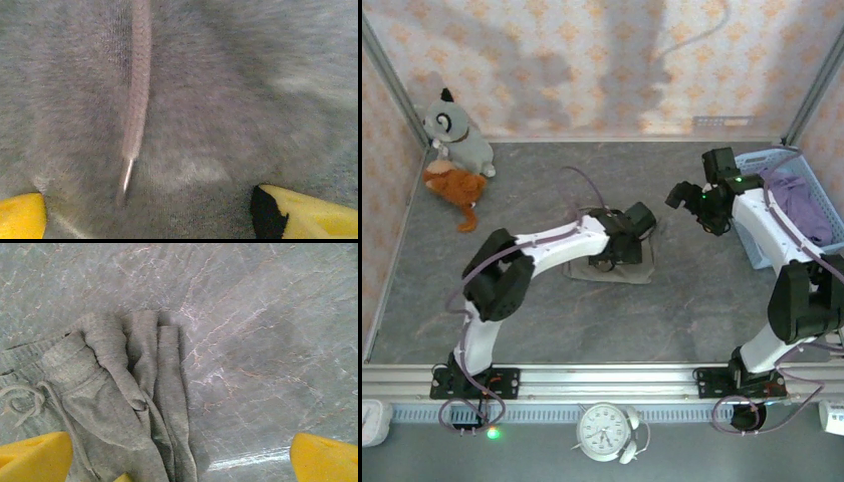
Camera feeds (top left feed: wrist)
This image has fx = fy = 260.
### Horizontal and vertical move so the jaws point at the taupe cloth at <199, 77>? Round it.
Right 0.02 metres / up 0.04 metres.

